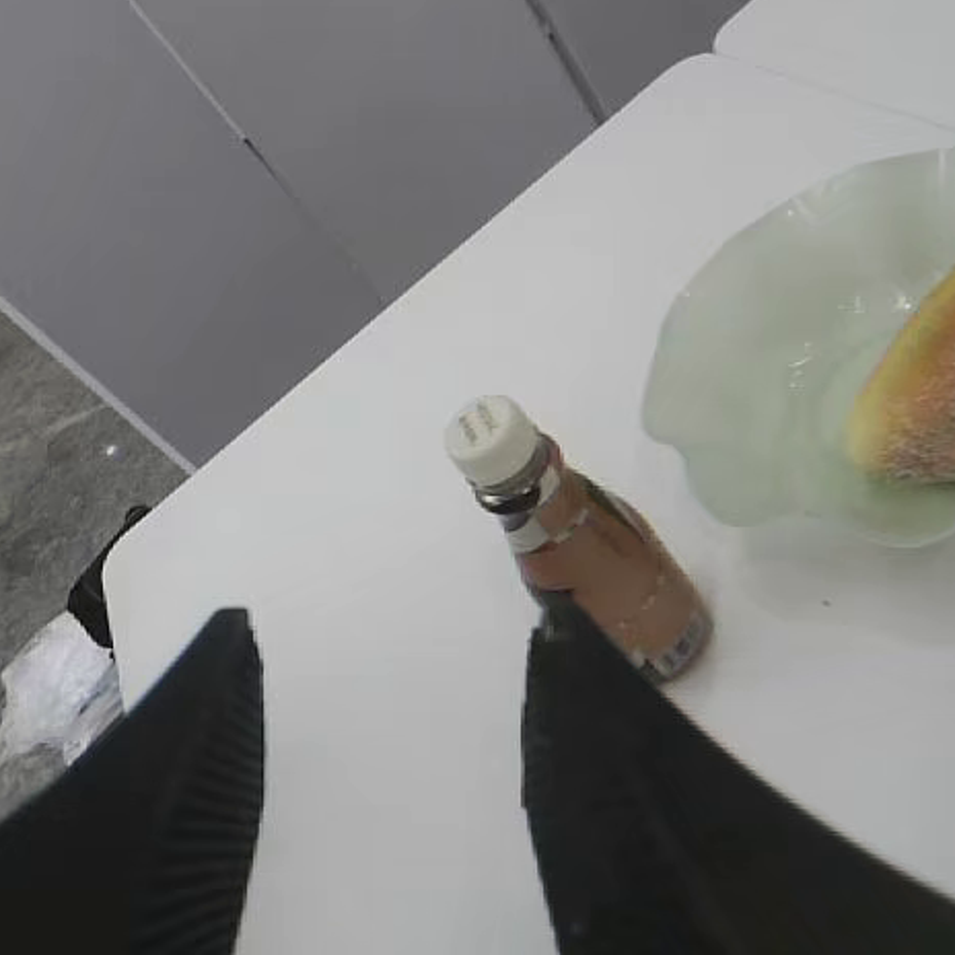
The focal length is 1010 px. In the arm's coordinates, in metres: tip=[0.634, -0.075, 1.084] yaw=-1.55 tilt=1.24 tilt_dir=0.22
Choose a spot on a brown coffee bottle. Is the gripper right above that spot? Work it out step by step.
Brown coffee bottle: at (591, 544)
Spot straight below the gripper: below the image
Error right in the image: about -0.032 m
Error up in the image: about 0.173 m
Image right, in the arm's axes = (cos(yaw), sin(yaw)) = (cos(-1.55), sin(-1.55)) = (0.021, -1.000)
Image up, in the arm's axes = (-sin(yaw), cos(yaw)) = (1.000, 0.021)
Move = error right * image right + error up * image up = -0.032 * (0.021, -1.000) + 0.173 * (1.000, 0.021) = (0.172, 0.036) m
Goal = tip + move = (0.634, -0.075) + (0.172, 0.036) = (0.806, -0.039) m
Distance to move = sqrt(0.172^2 + 0.036^2) = 0.176 m
Lined up (within 0.02 m)? 0.176 >= 0.02, so no
